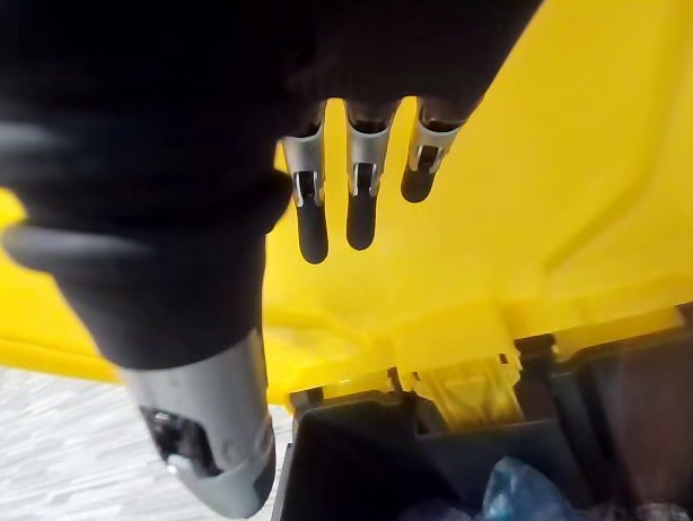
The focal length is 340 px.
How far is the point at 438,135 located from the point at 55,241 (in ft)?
0.36

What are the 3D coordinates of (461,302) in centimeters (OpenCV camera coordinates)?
(8.8, 3.2, 26.7)

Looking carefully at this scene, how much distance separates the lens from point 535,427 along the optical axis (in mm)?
272

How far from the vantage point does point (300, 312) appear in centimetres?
28.0

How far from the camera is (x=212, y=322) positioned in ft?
0.17

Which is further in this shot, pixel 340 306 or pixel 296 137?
pixel 340 306

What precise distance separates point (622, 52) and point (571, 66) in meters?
0.02

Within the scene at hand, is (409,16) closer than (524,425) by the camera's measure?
Yes

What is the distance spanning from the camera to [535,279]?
9.91 inches

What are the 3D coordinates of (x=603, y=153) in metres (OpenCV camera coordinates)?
(0.142, -0.059, 0.198)

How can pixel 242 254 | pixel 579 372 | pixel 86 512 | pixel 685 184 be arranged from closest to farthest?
1. pixel 242 254
2. pixel 685 184
3. pixel 579 372
4. pixel 86 512

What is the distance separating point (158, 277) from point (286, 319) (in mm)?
245

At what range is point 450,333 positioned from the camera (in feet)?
0.92

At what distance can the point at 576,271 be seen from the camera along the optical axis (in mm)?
245

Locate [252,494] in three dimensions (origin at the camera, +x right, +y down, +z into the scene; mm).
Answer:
(-20, 49, 68)

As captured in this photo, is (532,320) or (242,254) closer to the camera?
(242,254)

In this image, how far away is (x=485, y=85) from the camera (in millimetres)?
84

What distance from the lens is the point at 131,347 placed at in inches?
1.92

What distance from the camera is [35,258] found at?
0.04 meters

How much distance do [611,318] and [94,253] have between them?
12.18 inches

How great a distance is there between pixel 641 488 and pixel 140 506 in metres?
1.10

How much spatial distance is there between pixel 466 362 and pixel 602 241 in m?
0.13

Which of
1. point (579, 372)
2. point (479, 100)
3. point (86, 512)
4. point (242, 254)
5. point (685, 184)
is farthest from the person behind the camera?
point (86, 512)
